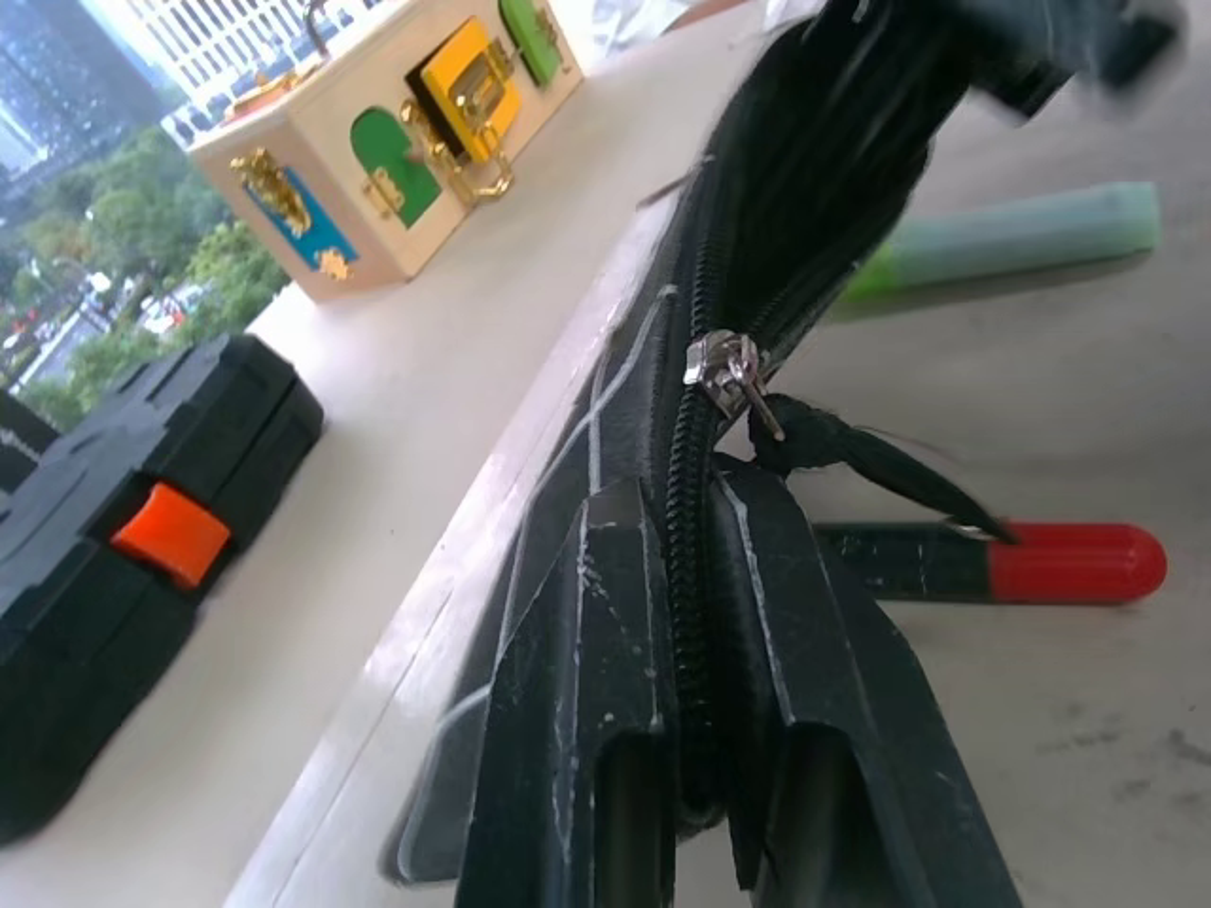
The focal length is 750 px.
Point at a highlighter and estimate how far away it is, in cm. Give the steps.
Position in the image: (1003, 237)
Edges: (992, 205), (1004, 274)
Apparent span = √((1004 − 992)² + (274 − 205)²) = 70 px
Actual span ≈ 2.2 cm
Depth = focal length × actual span ÷ apparent span = 750 × 2.2 ÷ 70 = 23.6 cm
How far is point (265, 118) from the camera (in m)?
0.405
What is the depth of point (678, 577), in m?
0.076
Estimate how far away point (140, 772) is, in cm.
25.9
